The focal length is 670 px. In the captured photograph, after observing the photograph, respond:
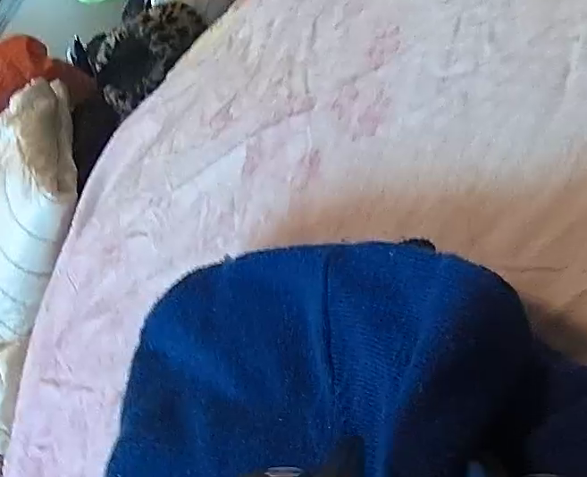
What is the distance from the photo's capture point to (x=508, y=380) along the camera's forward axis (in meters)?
0.12

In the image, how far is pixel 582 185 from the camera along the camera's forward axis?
16.9cm

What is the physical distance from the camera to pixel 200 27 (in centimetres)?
75.7

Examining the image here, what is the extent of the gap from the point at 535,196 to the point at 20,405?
2.313 ft

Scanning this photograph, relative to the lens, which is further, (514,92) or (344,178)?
(344,178)

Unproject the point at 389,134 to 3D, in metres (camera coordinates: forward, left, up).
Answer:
(0.269, -0.039, 0.043)

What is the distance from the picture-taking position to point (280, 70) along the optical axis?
406 millimetres

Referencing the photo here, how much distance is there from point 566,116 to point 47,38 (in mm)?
2466

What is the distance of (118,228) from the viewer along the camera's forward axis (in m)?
0.58

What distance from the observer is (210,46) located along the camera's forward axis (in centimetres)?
60.9

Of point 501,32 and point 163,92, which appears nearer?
point 501,32

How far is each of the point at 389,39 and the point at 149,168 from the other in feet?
1.03

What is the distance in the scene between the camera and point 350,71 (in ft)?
1.07

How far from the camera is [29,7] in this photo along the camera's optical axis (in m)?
2.28

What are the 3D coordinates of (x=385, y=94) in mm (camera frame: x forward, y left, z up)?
(286, -39, 64)

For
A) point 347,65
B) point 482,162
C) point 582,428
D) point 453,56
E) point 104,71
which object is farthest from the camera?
point 104,71

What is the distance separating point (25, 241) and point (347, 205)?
0.63 metres

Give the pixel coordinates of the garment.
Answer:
(333,337)
